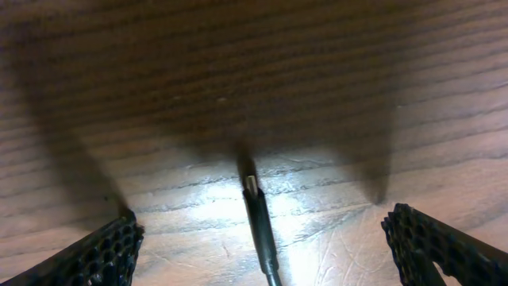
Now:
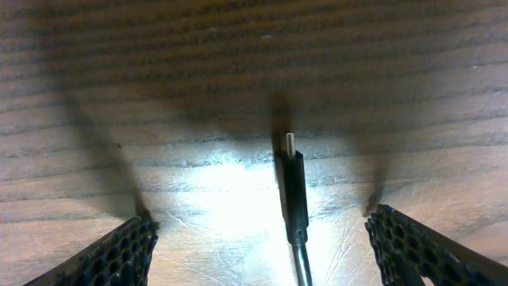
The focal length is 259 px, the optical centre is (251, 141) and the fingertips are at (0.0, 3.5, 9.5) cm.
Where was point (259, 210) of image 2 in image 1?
[238, 243]
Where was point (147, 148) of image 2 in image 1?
[130, 197]
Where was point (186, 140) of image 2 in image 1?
[164, 188]
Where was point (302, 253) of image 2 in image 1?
[275, 281]
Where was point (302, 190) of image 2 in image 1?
[266, 224]
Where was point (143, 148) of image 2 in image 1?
[127, 198]
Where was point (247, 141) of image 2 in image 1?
[218, 183]
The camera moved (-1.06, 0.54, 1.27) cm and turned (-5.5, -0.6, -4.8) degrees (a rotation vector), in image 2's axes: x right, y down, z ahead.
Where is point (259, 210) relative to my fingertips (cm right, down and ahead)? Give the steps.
In image 1: (238, 243)
Lens distortion: small
Without the rotation = (238, 243) rotated by (5.5, 0.6, 4.8) degrees = (234, 214)
Disparity in x = 234 - 259 = -25 px
Pixels from centre = 234 - 251 = -17 px
Depth = (focal length * move right - pixels from centre * move ahead) / disparity = (259 * (-1.06) - (-17) * 1.27) / (-25) = (-274.54 - (-21.59)) / (-25) = -252.95 / (-25) = 10.1 cm
Right of the camera = (x - centre x) * depth / focal length = (259 - 251) * 10.1 / 259 = 0.3 cm
Down from the camera = (y - centre y) * depth / focal length = (210 - 141) * 10.1 / 259 = 2.7 cm
From the fingertips = (right, down, depth) - fingertips = (0.3, 2.7, 10.1) - (0.0, 3.5, 9.5) = (0.3, -0.8, 0.6) cm
Between the fingers? maybe
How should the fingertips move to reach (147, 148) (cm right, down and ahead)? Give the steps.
In image 1: (130, 197)
Lens distortion: small
Without the rotation = (130, 197) rotated by (5.5, 0.6, 4.8) degrees = (132, 161)
Disparity in x = 132 - 147 = -15 px
Pixels from centre = 132 - 251 = -119 px
Depth = (focal length * move right - pixels from centre * move ahead) / disparity = (259 * (-1.06) - (-119) * 1.27) / (-15) = (-274.54 - (-151.13)) / (-15) = -123.41 / (-15) = 8.2 cm
Right of the camera = (x - centre x) * depth / focal length = (147 - 251) * 8.2 / 259 = -3.3 cm
Down from the camera = (y - centre y) * depth / focal length = (148 - 141) * 8.2 / 259 = 0.2 cm
From the fingertips = (right, down, depth) - fingertips = (-3.3, 0.2, 8.2) - (0.0, 3.5, 9.5) = (-3.3, -3.3, -1.3) cm
Between the fingers? no
